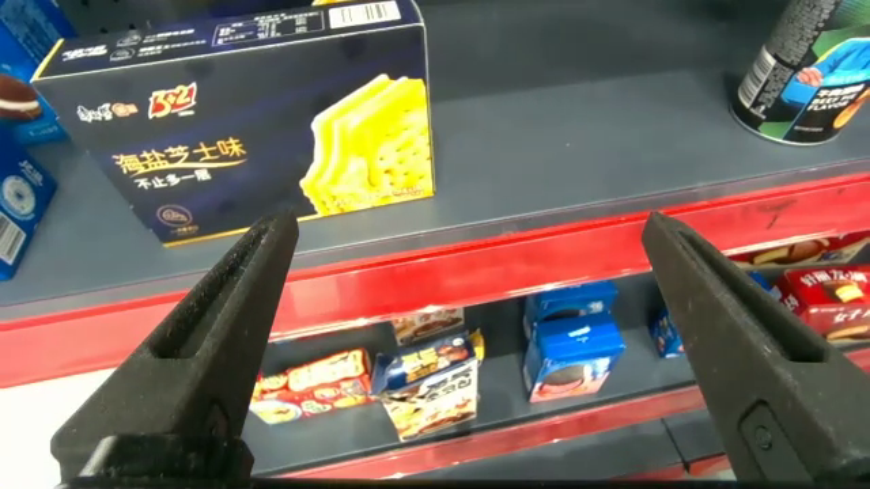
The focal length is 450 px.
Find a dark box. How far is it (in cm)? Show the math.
Position in the image: (258, 122)
Edges: (85, 148), (428, 92)
Size in the image = sqrt((428 - 85)**2 + (148 - 92)**2) = 348 px
Physical size ~ 16.3 cm
Depth = focal length * physical size / size in the image = 450 * 16.3 / 348 = 21.1 cm
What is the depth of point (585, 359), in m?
0.518
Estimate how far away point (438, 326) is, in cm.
63.9
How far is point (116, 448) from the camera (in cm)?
6.3
